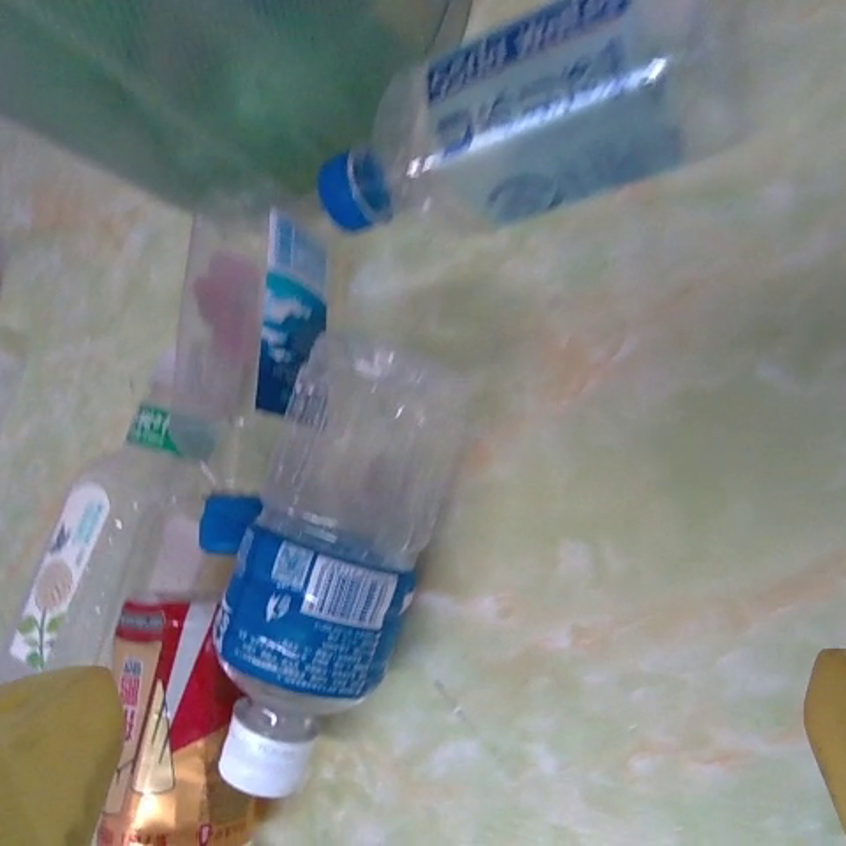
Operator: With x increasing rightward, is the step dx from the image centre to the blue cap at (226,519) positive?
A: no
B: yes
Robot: A
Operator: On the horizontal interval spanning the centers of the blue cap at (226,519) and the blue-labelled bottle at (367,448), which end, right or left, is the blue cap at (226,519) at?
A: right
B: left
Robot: B
